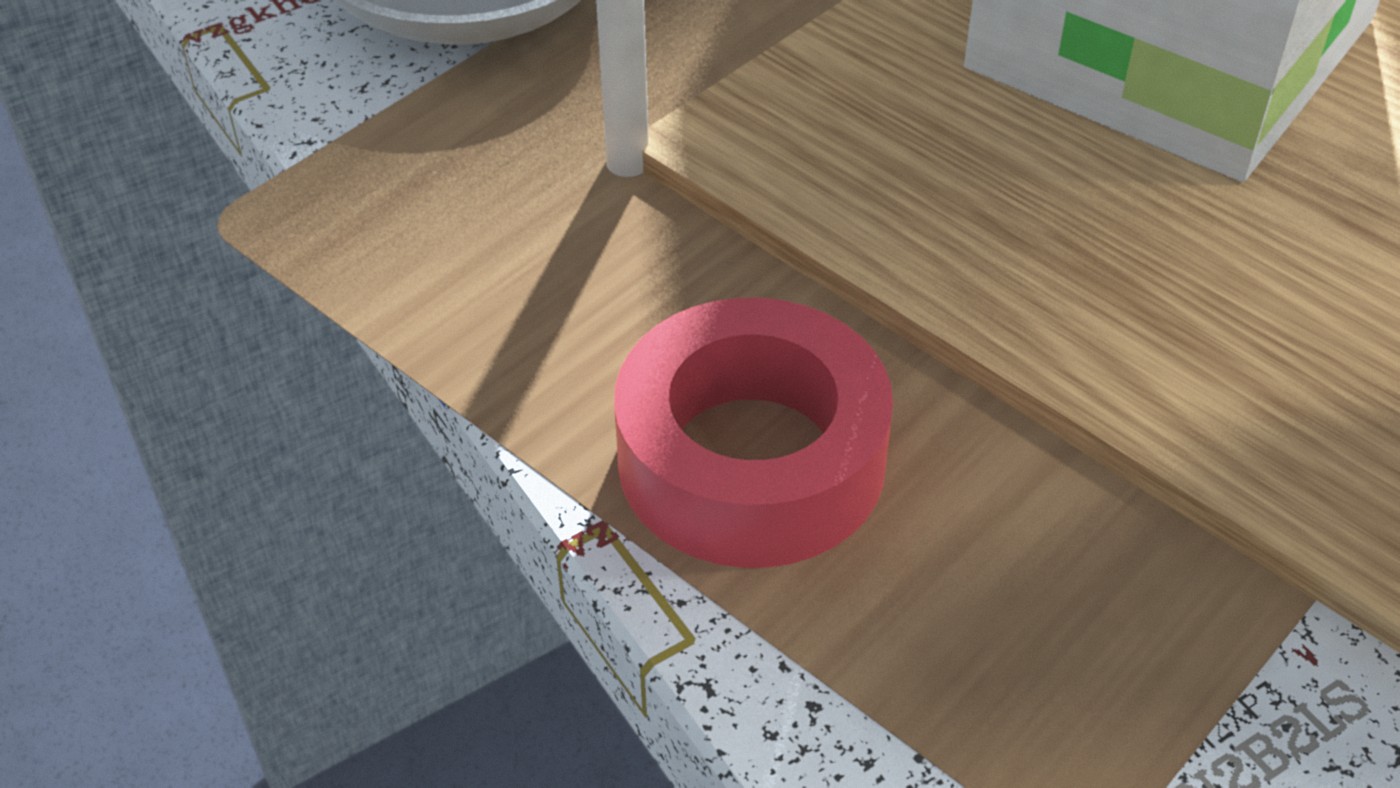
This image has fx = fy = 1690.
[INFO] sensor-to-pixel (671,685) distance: 29.9 cm
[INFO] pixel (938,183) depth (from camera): 37.8 cm
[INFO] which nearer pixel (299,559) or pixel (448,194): pixel (448,194)
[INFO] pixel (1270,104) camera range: 36.3 cm
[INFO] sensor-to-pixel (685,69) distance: 41.7 cm
